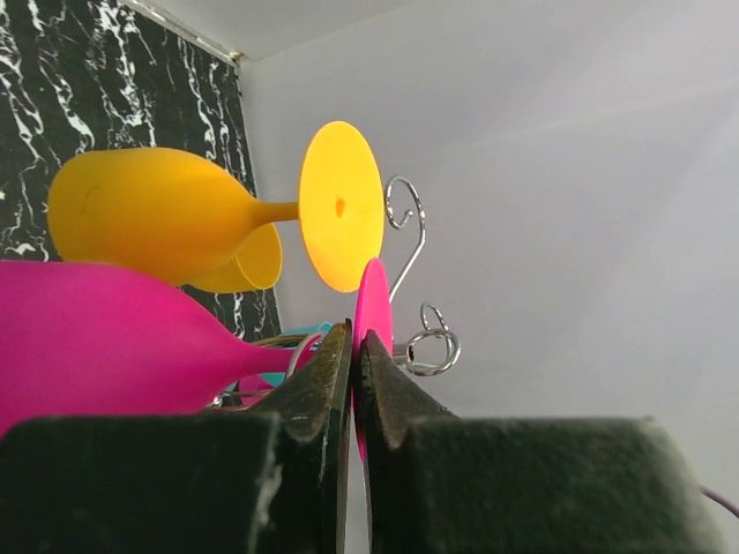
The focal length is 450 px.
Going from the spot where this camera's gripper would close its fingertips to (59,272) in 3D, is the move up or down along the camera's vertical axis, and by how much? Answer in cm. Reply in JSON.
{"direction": "up", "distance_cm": 2.2}

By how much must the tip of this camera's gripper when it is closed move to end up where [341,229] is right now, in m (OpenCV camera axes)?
(-0.007, -0.042, 0.054)

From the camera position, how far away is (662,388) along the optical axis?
1.990 feet

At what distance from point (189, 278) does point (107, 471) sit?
0.224m

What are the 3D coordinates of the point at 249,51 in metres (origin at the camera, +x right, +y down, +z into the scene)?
(-0.194, -0.398, 0.781)

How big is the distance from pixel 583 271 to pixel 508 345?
150 mm

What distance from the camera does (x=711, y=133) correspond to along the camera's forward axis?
55.9 cm

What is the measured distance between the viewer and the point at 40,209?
414mm

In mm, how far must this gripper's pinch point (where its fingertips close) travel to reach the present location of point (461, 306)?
572

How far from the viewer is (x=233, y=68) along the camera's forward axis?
29.87 inches

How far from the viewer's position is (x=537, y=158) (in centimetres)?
64.5

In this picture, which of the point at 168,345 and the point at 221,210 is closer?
the point at 168,345

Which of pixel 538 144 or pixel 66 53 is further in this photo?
pixel 538 144

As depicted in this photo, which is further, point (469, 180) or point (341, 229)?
point (469, 180)

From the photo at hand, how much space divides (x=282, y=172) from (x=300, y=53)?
20.7 centimetres

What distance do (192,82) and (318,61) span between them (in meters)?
0.226

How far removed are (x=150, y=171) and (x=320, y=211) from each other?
0.103 metres

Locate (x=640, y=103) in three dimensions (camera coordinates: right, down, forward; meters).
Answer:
(0.368, -0.233, 0.589)

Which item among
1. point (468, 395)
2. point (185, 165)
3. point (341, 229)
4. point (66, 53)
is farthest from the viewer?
point (468, 395)

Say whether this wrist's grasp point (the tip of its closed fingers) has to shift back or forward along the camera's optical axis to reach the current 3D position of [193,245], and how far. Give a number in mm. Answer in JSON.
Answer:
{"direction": "forward", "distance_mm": 76}

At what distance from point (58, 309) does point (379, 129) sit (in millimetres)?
646

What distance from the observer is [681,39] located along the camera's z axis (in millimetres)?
569

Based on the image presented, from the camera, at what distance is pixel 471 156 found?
2.234 ft

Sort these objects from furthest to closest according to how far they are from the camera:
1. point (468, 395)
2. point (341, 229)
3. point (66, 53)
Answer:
point (468, 395) → point (66, 53) → point (341, 229)

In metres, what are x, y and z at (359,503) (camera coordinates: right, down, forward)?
(-0.003, 0.408, 0.820)

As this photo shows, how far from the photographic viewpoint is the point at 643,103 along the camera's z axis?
588 mm

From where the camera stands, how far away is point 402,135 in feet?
2.362
